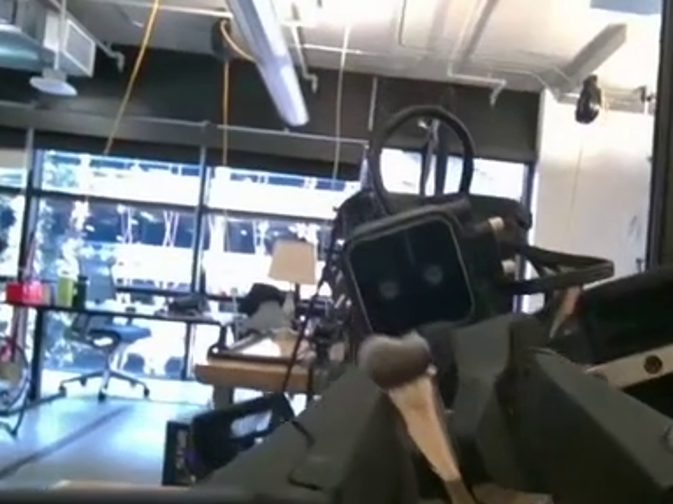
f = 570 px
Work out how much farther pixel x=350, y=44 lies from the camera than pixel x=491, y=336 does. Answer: About 13.7 feet
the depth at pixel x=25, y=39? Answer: About 14.8 feet
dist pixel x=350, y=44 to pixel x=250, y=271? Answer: About 6.2 feet
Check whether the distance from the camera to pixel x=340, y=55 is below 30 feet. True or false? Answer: True
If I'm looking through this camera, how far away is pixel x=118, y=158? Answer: About 15.7 feet
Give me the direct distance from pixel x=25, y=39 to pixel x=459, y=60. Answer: About 10.4 feet
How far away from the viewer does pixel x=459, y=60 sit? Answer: About 14.2 feet
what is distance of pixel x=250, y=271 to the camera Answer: About 15.1 feet
